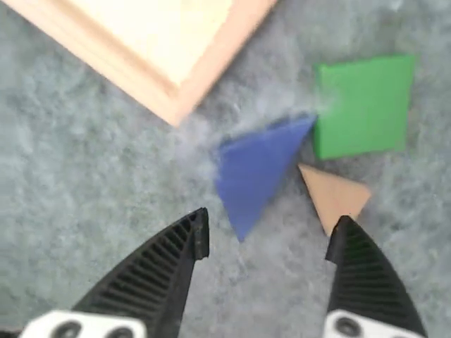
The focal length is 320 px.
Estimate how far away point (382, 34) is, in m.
0.118
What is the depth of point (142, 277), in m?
0.090
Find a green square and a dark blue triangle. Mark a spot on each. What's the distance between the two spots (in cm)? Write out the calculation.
Green square: at (363, 105), depth: about 12.1 cm
Dark blue triangle: at (256, 169), depth: about 13.3 cm
Gap in the image plane: about 4.6 cm
Depth gap = 13.3 - 12.1 = 1.2 cm
Straight-line distance = sqrt(gap in the image plane^2 + depth gap^2) = sqrt(4.6^2 + 1.2^2) = 4.8 cm
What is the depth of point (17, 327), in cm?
18.1
